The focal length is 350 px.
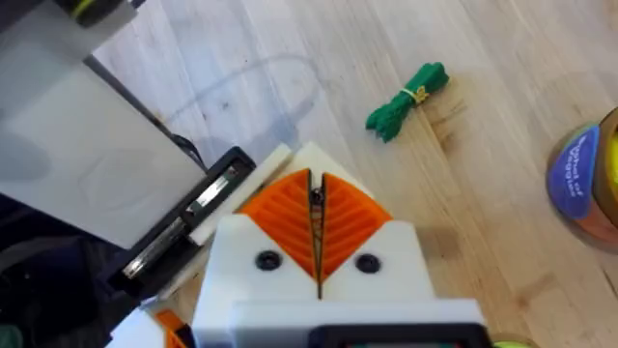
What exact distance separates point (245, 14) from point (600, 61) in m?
0.40

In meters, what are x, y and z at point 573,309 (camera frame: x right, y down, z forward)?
(0.250, 0.136, 0.340)

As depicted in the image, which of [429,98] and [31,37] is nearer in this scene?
[31,37]

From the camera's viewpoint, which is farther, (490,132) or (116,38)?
(116,38)

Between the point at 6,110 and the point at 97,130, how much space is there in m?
0.03

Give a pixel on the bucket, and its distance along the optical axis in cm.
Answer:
(589, 184), 28.6 cm

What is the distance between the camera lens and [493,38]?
39.1 cm

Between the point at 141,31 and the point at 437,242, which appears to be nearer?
the point at 437,242

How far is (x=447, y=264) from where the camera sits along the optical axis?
0.35m

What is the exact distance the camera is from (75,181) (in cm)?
15.3

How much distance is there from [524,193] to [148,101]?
0.42 metres

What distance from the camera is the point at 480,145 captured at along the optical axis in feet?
1.22

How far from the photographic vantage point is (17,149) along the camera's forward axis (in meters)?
0.13

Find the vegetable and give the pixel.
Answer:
(406,101)

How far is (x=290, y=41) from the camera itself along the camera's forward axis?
1.340 feet

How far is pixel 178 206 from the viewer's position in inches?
7.42

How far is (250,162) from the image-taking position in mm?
200

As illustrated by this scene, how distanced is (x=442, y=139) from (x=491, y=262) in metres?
0.13

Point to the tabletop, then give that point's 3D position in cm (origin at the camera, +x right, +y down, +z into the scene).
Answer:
(483, 203), at (17.4, 3.6, 36.2)

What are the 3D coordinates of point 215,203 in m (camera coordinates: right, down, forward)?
(-0.052, 0.019, 0.188)
